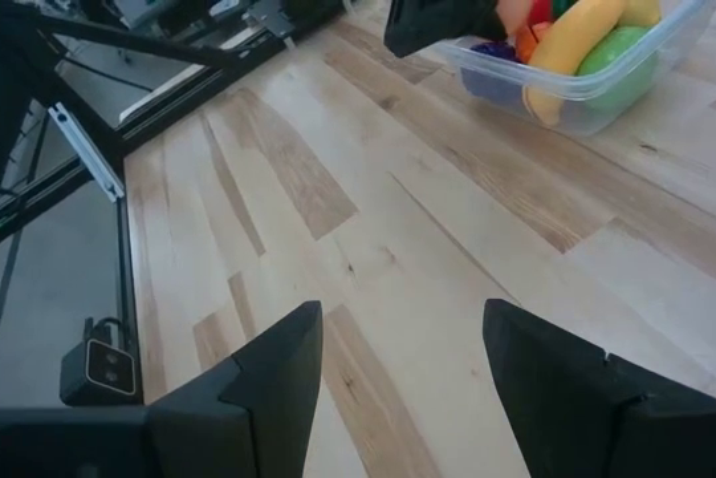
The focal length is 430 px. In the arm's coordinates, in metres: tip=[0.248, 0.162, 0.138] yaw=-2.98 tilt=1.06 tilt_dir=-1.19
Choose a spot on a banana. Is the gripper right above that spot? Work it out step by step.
Banana: at (588, 21)
Where the gripper would land: (494, 451)
Offset right in the picture ≈ 0.122 m
Offset up in the picture ≈ 0.257 m
Picture right, in the arm's axes = (cos(yaw), sin(yaw)) = (cos(-2.98), sin(-2.98)) = (-0.987, -0.161)
Picture up, in the arm's axes = (-sin(yaw), cos(yaw)) = (0.161, -0.987)
Move = offset right * picture right + offset up * picture up = 0.122 * (-0.987, -0.161) + 0.257 * (0.161, -0.987) = (-0.079, -0.273) m
Target = tip + move = (0.248, 0.162) + (-0.079, -0.273) = (0.169, -0.111) m
Length of the move = sqrt((-0.079)^2 + (-0.273)^2) = 0.284 m
Lined up (within 0.02 m)? 0.284 >= 0.02, so no
